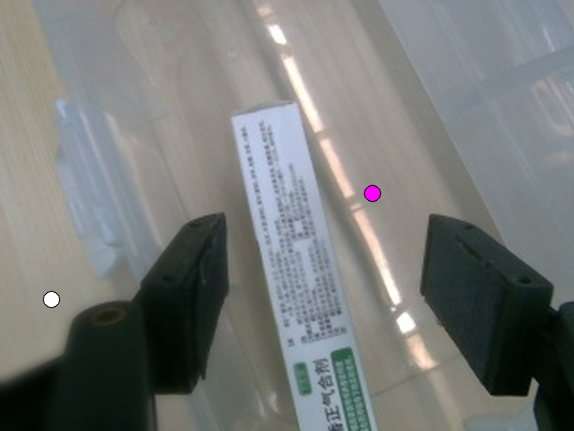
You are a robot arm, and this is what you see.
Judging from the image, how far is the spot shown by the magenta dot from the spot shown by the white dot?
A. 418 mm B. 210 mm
B. 210 mm
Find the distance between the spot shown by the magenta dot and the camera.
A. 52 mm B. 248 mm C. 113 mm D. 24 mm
B. 248 mm
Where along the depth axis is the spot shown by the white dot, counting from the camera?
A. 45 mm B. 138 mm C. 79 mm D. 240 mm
D. 240 mm
